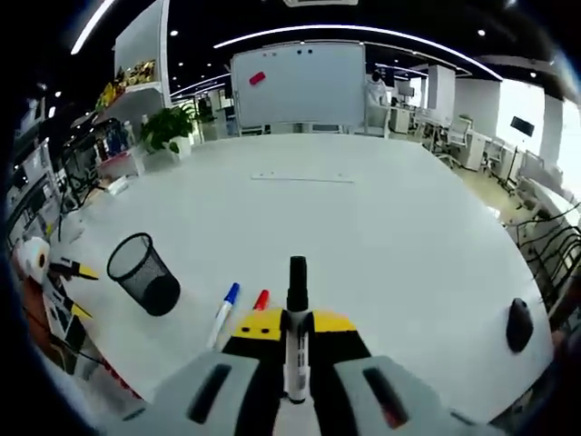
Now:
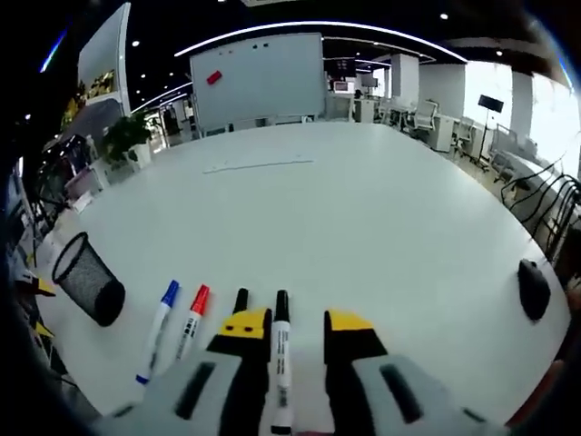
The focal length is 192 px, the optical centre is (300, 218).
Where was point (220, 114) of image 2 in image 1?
[260, 116]
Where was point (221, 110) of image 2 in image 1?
[262, 111]
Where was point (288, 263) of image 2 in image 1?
[328, 278]
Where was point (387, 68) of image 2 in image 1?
[424, 78]
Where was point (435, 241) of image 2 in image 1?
[444, 273]
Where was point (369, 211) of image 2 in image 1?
[395, 240]
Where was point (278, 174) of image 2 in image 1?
[321, 193]
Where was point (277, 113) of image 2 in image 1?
[315, 119]
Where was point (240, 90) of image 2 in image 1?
[281, 93]
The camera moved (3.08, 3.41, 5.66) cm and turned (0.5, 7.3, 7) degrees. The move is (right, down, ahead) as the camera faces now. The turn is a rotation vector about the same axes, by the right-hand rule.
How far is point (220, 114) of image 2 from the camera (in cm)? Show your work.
Same point in image 1: (260, 116)
Lens distortion: too large to triangulate
Estimated depth ~ 109.2 cm
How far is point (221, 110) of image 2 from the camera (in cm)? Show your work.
Same point in image 1: (262, 111)
Lens distortion: too large to triangulate
Estimated depth ~ 107.3 cm
